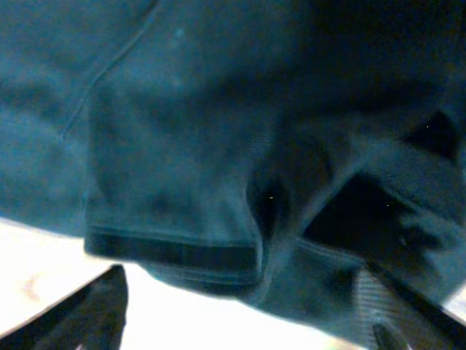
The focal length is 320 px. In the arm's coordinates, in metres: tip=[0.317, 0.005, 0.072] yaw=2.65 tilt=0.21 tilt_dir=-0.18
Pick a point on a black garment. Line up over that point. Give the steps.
Black garment: pixel (264, 142)
Where the gripper would land: (270, 174)
Gap right in the image ≈ -0.003 m
Gap up in the image ≈ 0.022 m
Image right, in the arm's axes = (cos(yaw), sin(yaw)) = (cos(2.65), sin(2.65)) = (-0.882, 0.472)
Image up, in the arm's axes = (-sin(yaw), cos(yaw)) = (-0.472, -0.882)
Move = gap right × image right + gap up × image up = -0.003 × (-0.882, 0.472) + 0.022 × (-0.472, -0.882) = (-0.008, -0.021) m
Target = tip + move = (0.317, 0.005) + (-0.008, -0.021) = (0.309, -0.016) m
Length of the move = √((-0.008)² + (-0.021)²) = 0.022 m
Already lined up (within 0.02 m)? 0.022 ≥ 0.02, so no
